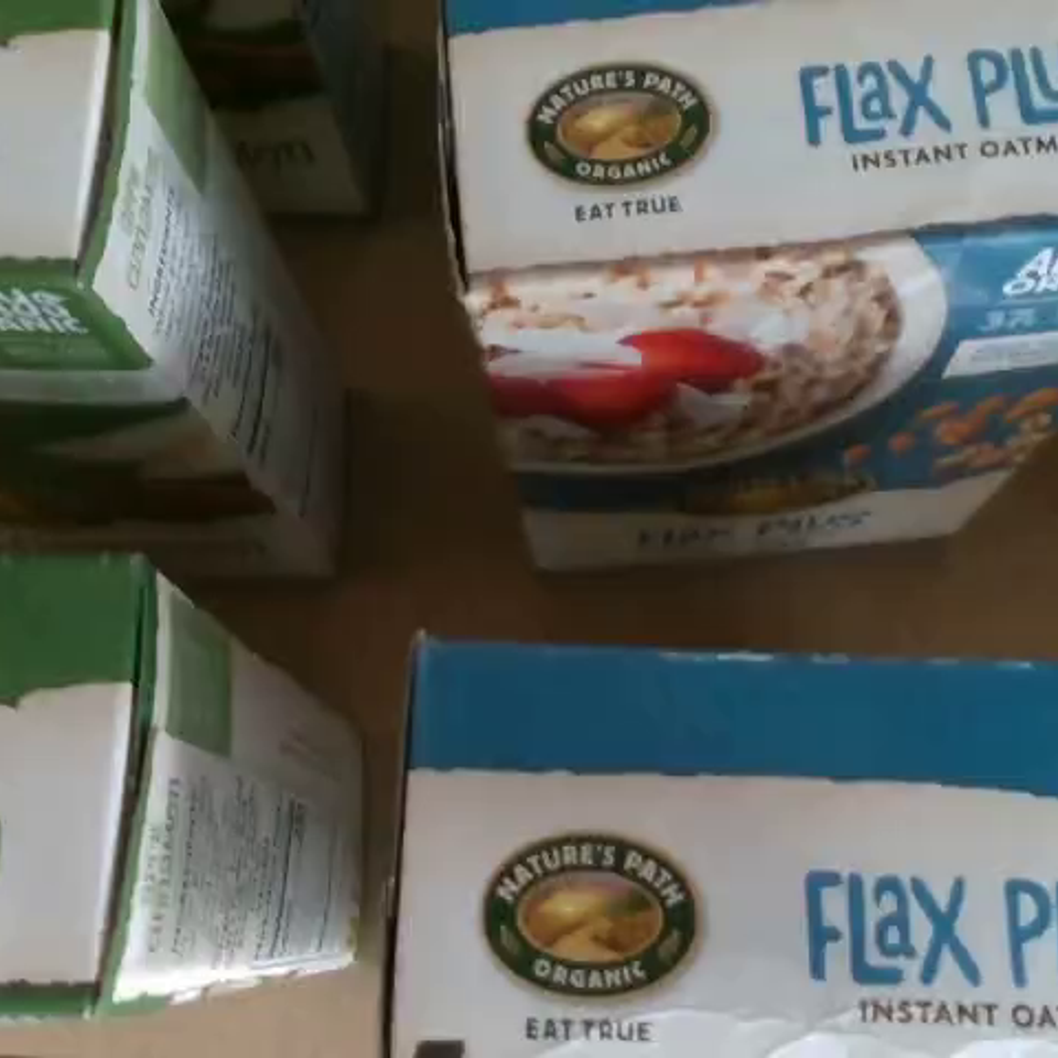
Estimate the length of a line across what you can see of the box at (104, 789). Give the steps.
Actual size ≈ 6.4 cm
Edge pixels: (104, 558), (104, 1012)
Apparent size = 1012 − 558 = 454 px
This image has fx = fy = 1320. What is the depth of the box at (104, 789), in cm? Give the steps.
Distance from the camera = focal length × actual size / apparent size = 1320 × 6.4 / 454 = 18.6 cm
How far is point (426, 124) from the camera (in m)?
0.441
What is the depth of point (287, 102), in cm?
36.4
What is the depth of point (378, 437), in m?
0.412
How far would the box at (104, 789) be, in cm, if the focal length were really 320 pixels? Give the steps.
Distance from the camera = focal length × actual size / apparent size = 320 × 6.4 / 454 = 4.5 cm
